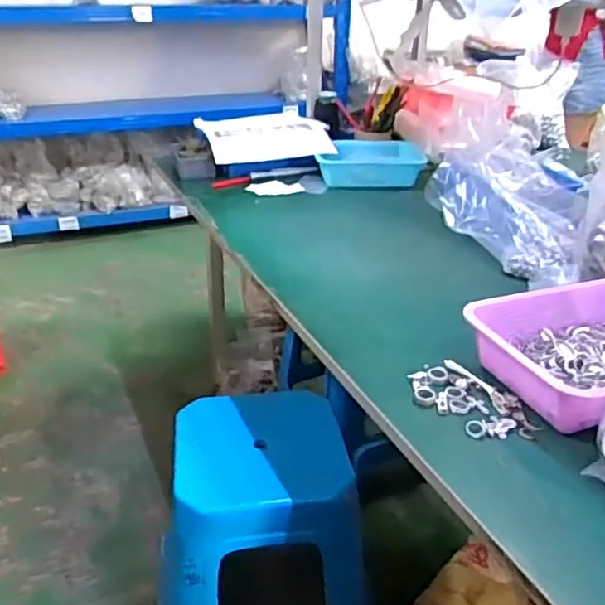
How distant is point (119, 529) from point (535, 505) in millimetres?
1120

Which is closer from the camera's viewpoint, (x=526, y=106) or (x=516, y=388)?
(x=516, y=388)

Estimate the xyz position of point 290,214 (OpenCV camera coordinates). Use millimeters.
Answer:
(-26, -191, 1360)

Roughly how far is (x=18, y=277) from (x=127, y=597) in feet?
5.67

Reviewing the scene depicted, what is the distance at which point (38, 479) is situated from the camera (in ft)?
5.28

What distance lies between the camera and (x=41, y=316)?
2.36m

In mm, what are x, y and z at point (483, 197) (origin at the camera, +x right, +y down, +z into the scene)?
(339, -196, 1178)

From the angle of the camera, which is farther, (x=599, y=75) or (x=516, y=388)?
(x=599, y=75)

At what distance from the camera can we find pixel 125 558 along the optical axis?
4.603ft

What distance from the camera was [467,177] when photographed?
122.5 cm

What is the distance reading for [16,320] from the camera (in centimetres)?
233.0

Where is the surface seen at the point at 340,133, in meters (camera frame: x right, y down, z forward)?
(0.098, -0.439, 1.629)

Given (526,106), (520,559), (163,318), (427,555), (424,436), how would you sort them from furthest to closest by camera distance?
(163,318) > (526,106) > (427,555) > (424,436) > (520,559)

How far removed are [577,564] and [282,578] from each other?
0.89 m

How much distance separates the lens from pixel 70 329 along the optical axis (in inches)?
85.15

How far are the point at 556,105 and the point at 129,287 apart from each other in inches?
66.36

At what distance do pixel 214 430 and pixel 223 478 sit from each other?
0.399 feet

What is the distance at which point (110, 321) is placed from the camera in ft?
7.12

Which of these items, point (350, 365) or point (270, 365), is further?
point (270, 365)

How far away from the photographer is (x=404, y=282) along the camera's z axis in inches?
43.25

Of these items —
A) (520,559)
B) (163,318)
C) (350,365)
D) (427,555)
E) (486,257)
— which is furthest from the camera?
(163,318)

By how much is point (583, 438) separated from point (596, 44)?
2.08 metres

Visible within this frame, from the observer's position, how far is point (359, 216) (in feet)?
4.46
